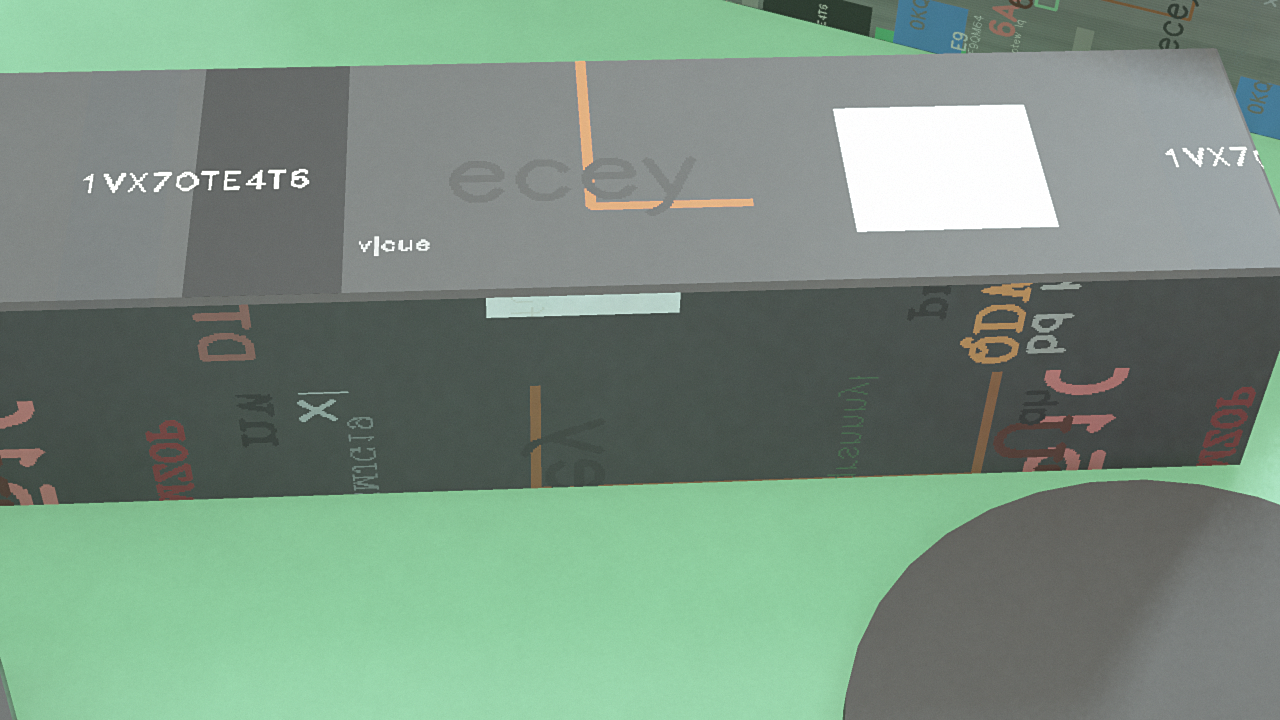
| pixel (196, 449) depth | 29.3cm. |
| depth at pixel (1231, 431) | 30.5cm. |
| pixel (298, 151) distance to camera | 29.3cm. |
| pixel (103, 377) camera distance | 28.2cm. |
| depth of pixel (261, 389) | 28.6cm. |
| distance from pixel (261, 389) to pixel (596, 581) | 5.1cm. |
